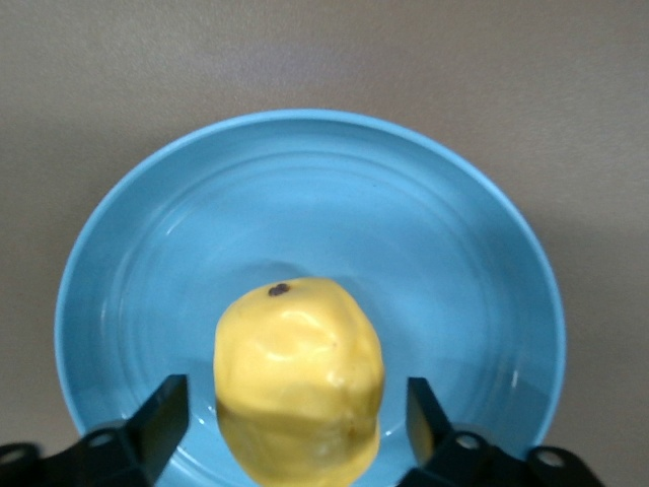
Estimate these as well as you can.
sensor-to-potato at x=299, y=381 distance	127 millimetres
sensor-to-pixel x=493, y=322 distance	161 millimetres
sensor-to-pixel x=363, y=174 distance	147 millimetres
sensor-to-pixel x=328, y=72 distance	151 millimetres
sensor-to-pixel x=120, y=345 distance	166 millimetres
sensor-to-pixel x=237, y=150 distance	141 millimetres
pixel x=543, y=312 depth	148 millimetres
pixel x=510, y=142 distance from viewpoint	156 millimetres
